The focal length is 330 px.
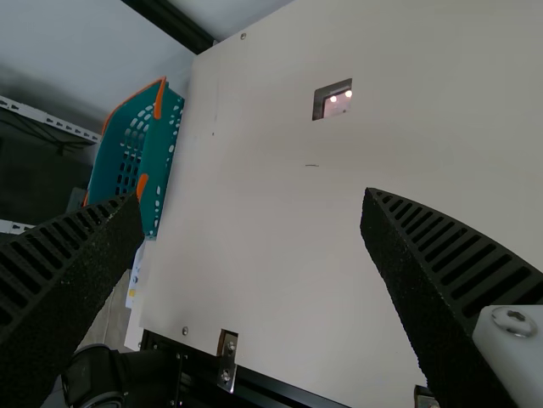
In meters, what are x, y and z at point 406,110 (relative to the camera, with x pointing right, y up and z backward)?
(0.160, 0.111, -0.393)

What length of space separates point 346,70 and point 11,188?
1.24m

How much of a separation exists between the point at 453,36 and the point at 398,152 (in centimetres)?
14.4

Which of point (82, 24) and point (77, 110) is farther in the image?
point (77, 110)

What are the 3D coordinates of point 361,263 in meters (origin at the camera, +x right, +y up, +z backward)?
(0.103, -0.069, -0.383)

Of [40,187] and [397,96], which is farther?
[40,187]

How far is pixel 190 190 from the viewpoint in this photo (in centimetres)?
65.5

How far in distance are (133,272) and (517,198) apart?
126.4 cm

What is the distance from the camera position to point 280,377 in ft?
1.37

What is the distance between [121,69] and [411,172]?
0.92 m

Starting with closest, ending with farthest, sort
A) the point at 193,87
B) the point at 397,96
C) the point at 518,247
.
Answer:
the point at 518,247 → the point at 397,96 → the point at 193,87

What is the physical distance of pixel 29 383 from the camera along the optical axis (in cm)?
6.6

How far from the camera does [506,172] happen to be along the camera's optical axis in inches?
12.22

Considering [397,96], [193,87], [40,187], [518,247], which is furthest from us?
[40,187]

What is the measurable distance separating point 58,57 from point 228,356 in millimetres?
970

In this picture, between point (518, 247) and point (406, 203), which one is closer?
point (406, 203)

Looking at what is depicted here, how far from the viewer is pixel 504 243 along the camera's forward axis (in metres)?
0.30

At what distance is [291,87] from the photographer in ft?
1.75

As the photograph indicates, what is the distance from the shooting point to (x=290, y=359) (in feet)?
1.36

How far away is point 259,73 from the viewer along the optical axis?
1.966 ft

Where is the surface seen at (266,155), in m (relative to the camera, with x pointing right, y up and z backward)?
(-0.008, 0.077, -0.534)

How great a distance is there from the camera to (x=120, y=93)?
1.11 m

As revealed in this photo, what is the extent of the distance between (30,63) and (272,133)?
0.92m
